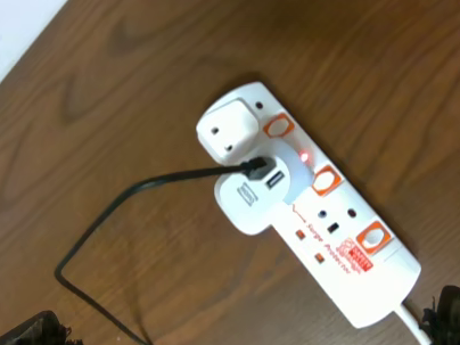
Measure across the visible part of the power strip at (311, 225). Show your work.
Physical size ≈ 20.7 cm
Opposite edges: (209, 108), (388, 313)
Apparent size = √((388 - 209)² + (313 - 108)²) = 272 px
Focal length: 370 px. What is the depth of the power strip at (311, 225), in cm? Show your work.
Distance = focal length · physical size / apparent size = 370 · 20.7 / 272 = 28.2 cm
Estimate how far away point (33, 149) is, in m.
0.40
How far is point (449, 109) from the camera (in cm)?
27.5
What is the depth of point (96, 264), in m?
0.37
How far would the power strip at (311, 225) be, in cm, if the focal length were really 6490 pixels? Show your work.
Distance = focal length · physical size / apparent size = 6490 · 20.7 / 272 = 493.9 cm
